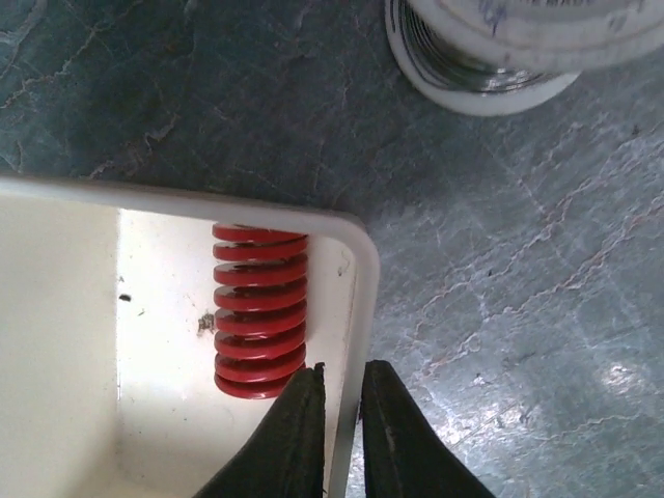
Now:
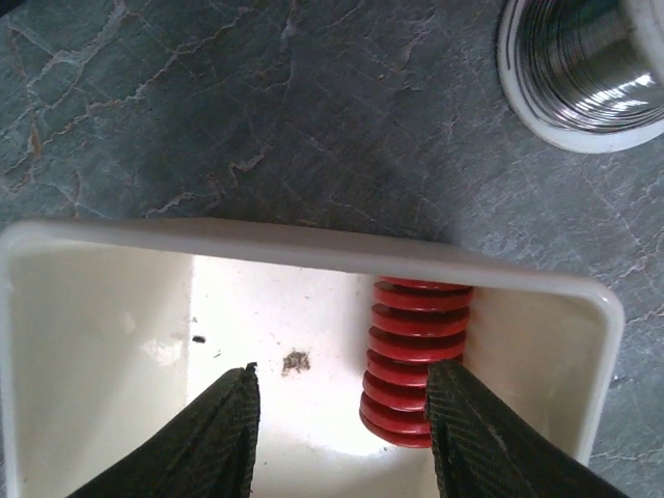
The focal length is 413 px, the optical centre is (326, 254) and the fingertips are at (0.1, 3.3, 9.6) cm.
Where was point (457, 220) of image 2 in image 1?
[354, 186]
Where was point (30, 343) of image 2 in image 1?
out of view
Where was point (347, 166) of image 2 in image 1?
[248, 134]
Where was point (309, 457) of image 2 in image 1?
[225, 414]
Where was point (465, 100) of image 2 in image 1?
[357, 65]
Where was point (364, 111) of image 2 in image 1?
[262, 80]
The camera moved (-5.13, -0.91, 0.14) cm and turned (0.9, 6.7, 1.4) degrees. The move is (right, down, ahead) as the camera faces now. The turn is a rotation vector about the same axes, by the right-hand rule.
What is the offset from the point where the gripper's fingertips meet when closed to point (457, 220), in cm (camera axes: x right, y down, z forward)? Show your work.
Same point in image 1: (354, 186)
Lens distortion: small
Without the rotation = (354, 186) rotated by (-0.9, -6.7, -1.4) degrees = (304, 193)
Disparity in x = 304 - 457 = -153 px
Pixels from centre = 304 - 326 = -22 px
Depth = (focal length * move right - pixels from centre * move ahead) / disparity = (413 * (-5.13) - (-22) * 0.14) / (-153) = (-2118.69 - (-3.08)) / (-153) = -2115.61 / (-153) = 13.8 cm
Right of the camera = (x - centre x) * depth / focal length = (457 - 326) * 13.8 / 413 = 4.4 cm
Down from the camera = (y - centre y) * depth / focal length = (220 - 254) * 13.8 / 413 = -1.1 cm
From the fingertips = (right, down, depth) - fingertips = (4.4, -1.1, 13.8) - (0.1, 3.3, 9.6) = (4.3, -4.4, 4.2) cm
Between the fingers? no
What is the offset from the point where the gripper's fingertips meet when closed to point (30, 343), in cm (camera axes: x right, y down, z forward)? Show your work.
Same point in image 1: out of view, so can't triangulate
Depth by eye: about 8.0 cm
Right of the camera = (x - centre x) * depth / focal length = (30 - 326) * 8.0 / 413 = -5.7 cm
Down from the camera = (y - centre y) * depth / focal length = (343 - 254) * 8.0 / 413 = 1.7 cm
From the fingertips = (right, down, depth) - fingertips = (-5.7, 1.7, 8.0) - (0.1, 3.3, 9.6) = (-5.8, -1.6, -1.6) cm
Between the fingers? no
